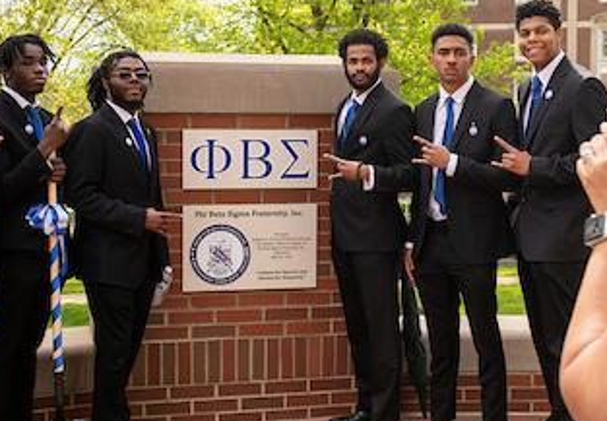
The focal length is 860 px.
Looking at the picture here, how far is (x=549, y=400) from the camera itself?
16.4 feet

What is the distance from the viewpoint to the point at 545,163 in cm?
424

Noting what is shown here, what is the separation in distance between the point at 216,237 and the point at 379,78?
53.1 inches

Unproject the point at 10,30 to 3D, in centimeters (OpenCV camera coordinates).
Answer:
(-477, -295, 1414)

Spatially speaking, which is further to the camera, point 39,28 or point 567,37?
point 567,37

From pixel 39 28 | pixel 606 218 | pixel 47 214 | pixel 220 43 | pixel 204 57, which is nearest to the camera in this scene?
pixel 606 218

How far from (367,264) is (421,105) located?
37.5 inches

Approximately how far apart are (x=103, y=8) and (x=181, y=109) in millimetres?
10184

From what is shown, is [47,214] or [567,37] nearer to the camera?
[47,214]

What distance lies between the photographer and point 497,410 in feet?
14.7

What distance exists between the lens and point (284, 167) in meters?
5.18

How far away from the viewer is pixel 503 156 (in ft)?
13.9

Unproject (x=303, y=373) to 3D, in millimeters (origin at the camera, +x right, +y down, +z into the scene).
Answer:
(2, 998, 5348)

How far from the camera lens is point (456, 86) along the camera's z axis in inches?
185

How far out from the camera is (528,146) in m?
4.49

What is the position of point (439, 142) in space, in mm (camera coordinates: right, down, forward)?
(749, -375, 4715)

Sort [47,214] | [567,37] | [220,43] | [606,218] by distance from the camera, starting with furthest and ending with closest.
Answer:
[567,37], [220,43], [47,214], [606,218]

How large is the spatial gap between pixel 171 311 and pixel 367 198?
137 cm

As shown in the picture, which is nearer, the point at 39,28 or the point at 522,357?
the point at 522,357

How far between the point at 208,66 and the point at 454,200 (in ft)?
5.37

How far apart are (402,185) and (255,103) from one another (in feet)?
3.38

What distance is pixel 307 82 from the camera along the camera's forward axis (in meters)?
5.12

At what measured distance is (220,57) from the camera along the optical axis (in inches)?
203
